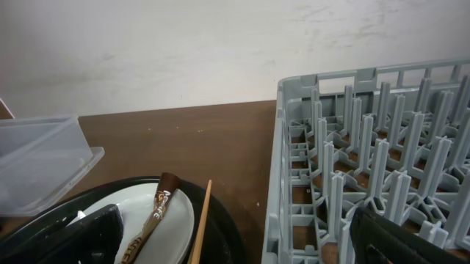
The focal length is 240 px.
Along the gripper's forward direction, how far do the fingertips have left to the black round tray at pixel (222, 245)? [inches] 5
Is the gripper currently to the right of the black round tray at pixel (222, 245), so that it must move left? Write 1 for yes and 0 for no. 1
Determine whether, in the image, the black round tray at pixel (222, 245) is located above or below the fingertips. below
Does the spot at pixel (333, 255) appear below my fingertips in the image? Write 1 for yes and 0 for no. 1
